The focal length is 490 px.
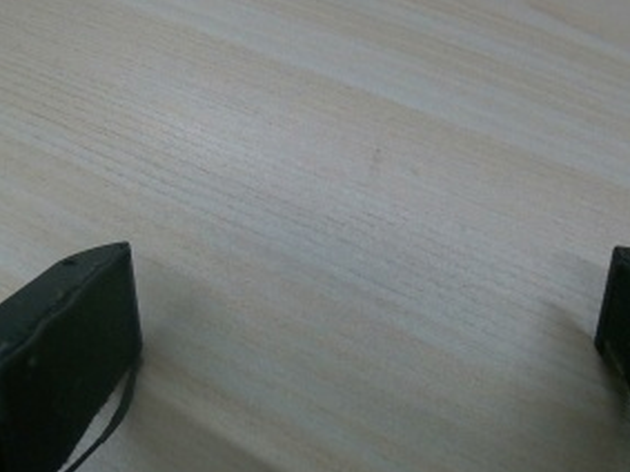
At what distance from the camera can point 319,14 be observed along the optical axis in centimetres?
14.2

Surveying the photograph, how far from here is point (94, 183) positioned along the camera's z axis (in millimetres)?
117

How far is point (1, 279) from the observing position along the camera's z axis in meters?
0.107

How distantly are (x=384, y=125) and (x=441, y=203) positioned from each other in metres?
0.026

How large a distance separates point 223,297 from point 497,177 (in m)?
0.071

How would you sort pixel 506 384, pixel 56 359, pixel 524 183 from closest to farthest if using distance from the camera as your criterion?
pixel 56 359, pixel 506 384, pixel 524 183

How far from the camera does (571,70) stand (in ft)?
0.431

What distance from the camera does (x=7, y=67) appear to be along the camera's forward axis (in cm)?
13.5

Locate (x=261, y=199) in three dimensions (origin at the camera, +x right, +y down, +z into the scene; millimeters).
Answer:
(-12, -9, 115)

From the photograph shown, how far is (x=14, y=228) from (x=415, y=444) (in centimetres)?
10.0

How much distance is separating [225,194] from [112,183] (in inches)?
1.10

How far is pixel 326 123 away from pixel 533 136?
5.3 cm

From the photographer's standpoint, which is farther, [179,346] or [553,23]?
[553,23]

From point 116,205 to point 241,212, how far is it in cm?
3.0

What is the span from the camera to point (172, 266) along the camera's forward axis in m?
0.108

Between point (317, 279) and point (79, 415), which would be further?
point (317, 279)

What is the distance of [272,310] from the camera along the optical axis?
0.337ft

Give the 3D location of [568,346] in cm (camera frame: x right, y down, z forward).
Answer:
(5.2, 2.3, 9.8)

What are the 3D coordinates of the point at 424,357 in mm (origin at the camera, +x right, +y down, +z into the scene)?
(22, 25, 98)

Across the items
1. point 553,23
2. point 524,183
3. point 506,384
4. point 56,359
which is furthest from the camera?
point 553,23

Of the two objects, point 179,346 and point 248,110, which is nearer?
point 179,346

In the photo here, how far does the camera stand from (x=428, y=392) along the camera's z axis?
9.5 cm

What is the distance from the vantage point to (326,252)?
0.108 metres
